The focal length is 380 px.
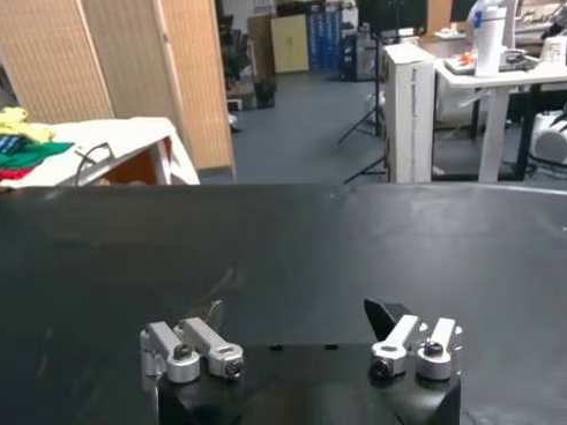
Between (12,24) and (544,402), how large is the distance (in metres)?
2.747

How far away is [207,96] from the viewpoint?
102.66 inches

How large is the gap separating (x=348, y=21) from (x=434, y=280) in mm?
6282

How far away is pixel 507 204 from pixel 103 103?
246.4cm

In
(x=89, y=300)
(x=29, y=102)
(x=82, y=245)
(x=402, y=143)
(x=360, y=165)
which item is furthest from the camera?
(x=360, y=165)

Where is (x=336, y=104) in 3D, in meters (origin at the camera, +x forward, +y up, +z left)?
(4.661, 1.309, -0.643)

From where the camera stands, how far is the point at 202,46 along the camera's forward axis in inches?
97.32

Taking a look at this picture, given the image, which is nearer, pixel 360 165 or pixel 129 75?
pixel 129 75

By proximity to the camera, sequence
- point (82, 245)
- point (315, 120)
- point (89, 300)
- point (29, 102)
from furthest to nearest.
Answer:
point (315, 120)
point (29, 102)
point (82, 245)
point (89, 300)

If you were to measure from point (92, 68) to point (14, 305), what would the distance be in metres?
2.276

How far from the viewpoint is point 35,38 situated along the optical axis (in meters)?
2.144

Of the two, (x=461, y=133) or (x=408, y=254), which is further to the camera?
(x=461, y=133)

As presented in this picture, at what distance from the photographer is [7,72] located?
215.4cm

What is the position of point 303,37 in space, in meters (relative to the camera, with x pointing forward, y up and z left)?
(6.078, 2.772, -0.308)

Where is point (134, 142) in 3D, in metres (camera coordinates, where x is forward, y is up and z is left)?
(1.116, 0.205, 0.440)

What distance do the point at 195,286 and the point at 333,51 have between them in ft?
20.732

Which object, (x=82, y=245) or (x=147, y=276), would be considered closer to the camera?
(x=147, y=276)

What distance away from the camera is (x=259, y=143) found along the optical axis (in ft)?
11.972

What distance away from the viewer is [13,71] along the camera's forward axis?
2.171 metres

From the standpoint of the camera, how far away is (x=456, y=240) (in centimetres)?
43.4

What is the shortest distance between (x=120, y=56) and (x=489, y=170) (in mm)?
2053

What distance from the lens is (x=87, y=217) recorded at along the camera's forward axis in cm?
61.6

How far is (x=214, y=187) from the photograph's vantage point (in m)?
0.661
